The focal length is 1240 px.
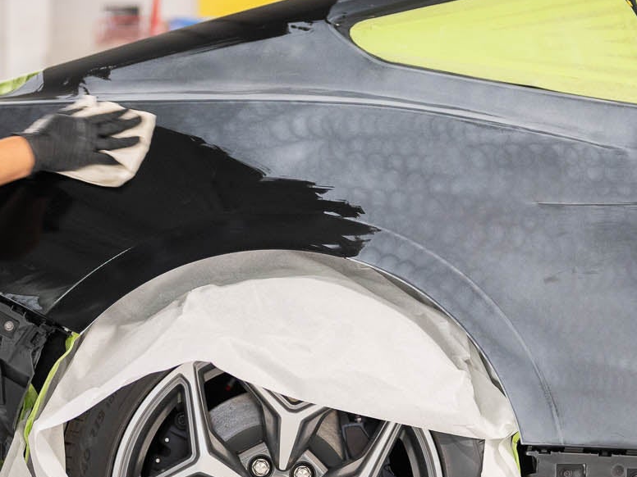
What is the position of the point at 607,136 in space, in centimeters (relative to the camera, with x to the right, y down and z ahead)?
(49, -17, 210)

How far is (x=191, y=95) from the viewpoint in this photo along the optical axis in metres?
2.09

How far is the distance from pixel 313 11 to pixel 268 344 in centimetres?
60

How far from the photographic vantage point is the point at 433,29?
2174mm

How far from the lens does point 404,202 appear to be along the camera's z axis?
6.77 feet

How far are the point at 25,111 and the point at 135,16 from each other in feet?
14.3

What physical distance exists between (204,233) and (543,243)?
1.84 ft

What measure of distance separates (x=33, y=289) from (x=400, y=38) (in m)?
0.75

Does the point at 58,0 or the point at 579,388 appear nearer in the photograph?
the point at 579,388

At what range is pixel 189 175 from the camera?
2054 mm

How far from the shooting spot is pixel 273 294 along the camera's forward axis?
2.05 metres

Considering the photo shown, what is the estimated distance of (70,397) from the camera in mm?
1988

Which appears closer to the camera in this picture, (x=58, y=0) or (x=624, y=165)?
(x=624, y=165)

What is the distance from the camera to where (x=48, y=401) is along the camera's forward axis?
6.52ft

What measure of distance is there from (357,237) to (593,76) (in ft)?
1.64

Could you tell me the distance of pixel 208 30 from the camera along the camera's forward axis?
7.08 ft

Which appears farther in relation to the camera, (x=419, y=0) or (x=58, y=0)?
(x=58, y=0)

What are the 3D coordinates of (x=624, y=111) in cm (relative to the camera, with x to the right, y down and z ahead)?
(52, -21, 213)

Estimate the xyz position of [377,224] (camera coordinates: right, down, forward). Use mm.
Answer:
(97, -23, 2058)

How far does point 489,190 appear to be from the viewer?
2.07m

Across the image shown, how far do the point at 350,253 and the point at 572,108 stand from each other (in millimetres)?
452
